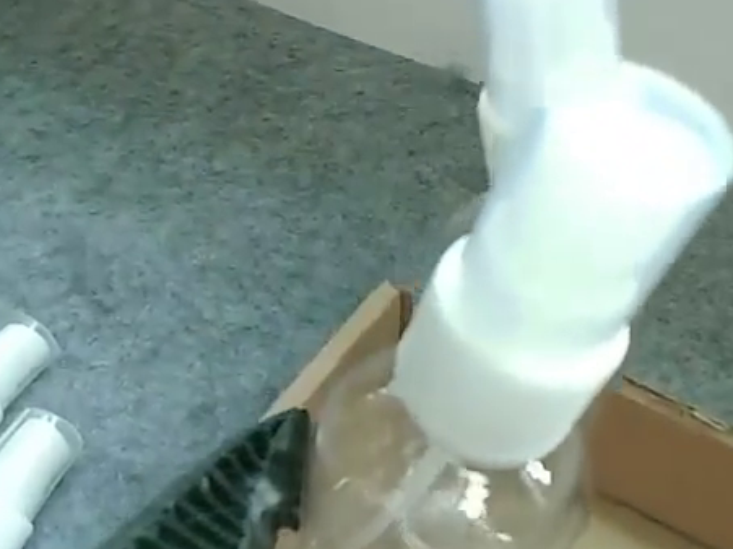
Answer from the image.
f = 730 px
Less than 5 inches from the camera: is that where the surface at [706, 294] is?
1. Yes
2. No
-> 2
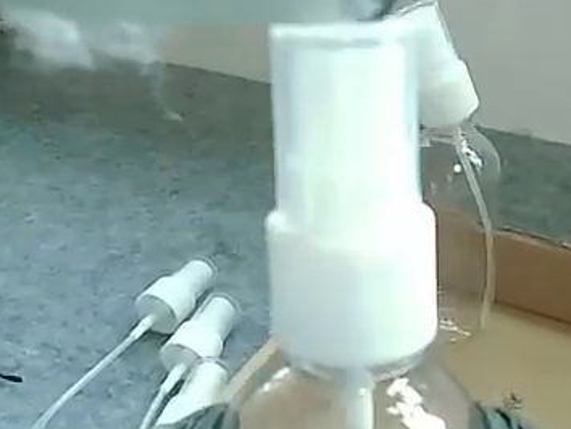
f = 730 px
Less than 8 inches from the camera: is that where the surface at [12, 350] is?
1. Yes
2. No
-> 2
